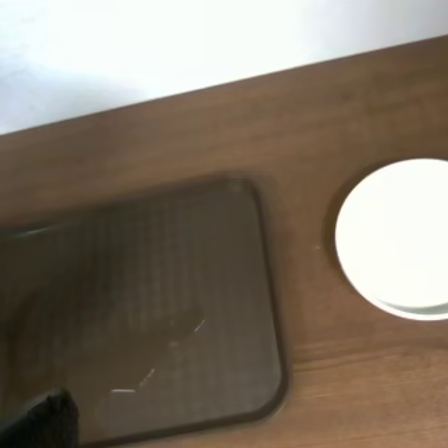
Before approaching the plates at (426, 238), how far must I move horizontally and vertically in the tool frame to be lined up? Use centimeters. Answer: It's 15.0 cm to the right and 12.8 cm down.
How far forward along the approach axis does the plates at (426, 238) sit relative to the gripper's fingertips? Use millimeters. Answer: Approximately 393 mm.
